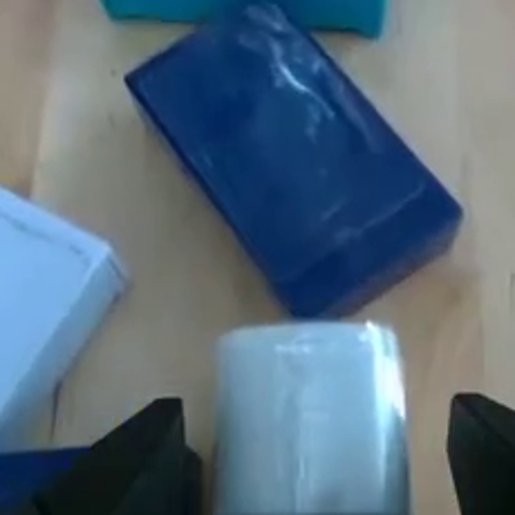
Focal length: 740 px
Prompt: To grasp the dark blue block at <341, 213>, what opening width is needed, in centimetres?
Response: Maybe 3.3 centimeters.

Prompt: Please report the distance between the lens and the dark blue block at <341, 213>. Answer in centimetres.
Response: About 12.5 centimeters.

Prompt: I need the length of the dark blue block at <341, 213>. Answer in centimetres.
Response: Best guess, 6.1 centimeters.

